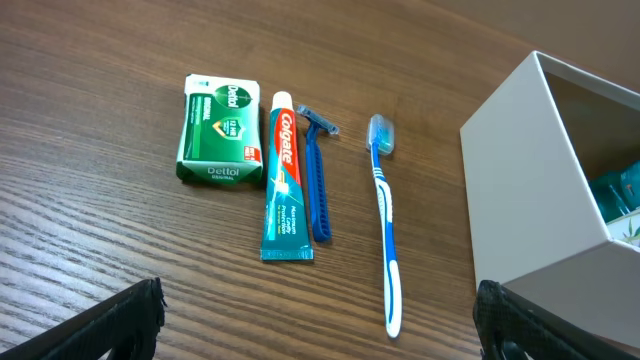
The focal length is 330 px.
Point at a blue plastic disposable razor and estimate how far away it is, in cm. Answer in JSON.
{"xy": [321, 226], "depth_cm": 22.9}
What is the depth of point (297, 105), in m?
0.302
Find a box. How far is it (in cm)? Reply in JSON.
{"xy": [550, 134], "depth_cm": 21.6}
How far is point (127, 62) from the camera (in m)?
0.273
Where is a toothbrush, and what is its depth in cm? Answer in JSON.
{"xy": [381, 125], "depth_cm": 29.9}
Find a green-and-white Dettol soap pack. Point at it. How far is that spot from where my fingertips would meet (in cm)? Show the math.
Where the fingertips would meet: pixel (317, 295), depth ~ 9.5 cm
Green-and-white Dettol soap pack: pixel (218, 151), depth ~ 21.6 cm
Forward = object depth - fingertip depth = 21.6 - 9.5 = 12.1 cm
Right of the fingertips ~ -6.7 cm
Down from the fingertips ~ -5.3 cm
Distance = sqrt(forward**2 + right**2 + down**2) = sqrt(12.1**2 + (-6.7)**2 + (-5.3)**2) = 14.8 cm
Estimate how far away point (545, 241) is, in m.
0.195
